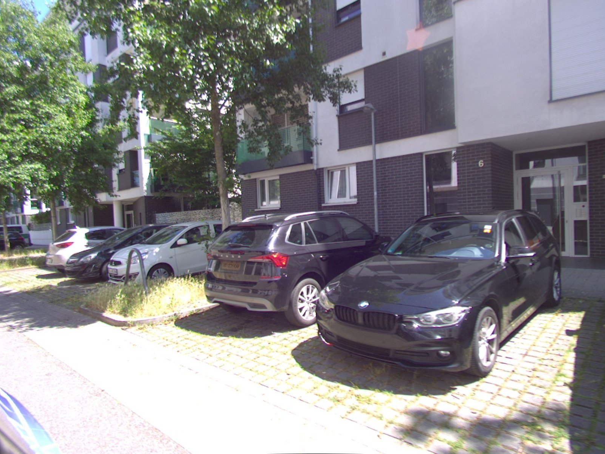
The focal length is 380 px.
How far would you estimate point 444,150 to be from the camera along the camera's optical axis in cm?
1004

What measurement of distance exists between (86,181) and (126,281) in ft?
34.9

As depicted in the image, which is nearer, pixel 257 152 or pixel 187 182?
pixel 257 152

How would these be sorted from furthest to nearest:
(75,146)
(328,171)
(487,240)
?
(75,146) → (328,171) → (487,240)

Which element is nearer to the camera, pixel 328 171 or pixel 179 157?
pixel 328 171

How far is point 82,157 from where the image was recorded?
16.2 m

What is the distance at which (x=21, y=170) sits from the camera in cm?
1463

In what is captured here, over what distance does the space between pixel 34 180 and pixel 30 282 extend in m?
4.78

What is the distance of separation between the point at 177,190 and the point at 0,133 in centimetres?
790

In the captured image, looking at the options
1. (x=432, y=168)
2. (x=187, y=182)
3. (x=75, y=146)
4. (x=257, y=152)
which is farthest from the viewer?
(x=187, y=182)

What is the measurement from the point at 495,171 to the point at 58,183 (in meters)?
16.0

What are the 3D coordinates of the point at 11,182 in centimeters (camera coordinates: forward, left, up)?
(1429, 1065, 159)

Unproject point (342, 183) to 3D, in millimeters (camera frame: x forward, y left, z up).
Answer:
(12901, -1374, 1458)

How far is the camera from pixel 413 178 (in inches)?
420

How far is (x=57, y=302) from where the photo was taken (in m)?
8.21

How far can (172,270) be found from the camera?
9025 millimetres

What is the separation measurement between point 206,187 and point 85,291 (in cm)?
1118

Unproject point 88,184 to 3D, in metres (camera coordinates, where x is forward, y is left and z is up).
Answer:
(16.45, 9.07, 1.74)

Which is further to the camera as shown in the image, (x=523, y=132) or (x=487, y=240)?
(x=523, y=132)

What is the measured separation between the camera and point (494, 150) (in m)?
9.33

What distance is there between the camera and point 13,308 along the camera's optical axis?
7909 millimetres

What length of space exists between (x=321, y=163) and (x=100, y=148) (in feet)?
32.5

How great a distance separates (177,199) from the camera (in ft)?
78.1
